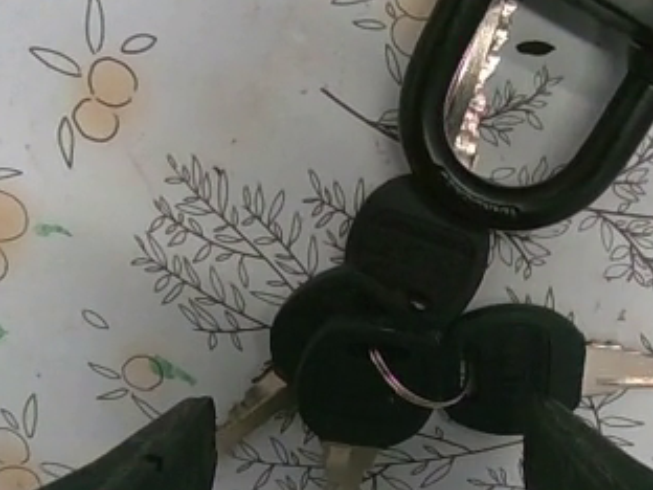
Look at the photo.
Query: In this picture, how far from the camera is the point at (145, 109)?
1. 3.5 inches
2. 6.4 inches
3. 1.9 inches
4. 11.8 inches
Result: 2.
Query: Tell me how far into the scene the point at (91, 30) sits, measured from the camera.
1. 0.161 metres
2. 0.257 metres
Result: 1.
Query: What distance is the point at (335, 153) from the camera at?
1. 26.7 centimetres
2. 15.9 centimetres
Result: 2.
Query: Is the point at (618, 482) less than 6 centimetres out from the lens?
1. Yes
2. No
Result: 2.
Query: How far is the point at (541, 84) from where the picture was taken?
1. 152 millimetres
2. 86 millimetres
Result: 1.
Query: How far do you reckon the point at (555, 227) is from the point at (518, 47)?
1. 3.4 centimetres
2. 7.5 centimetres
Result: 1.
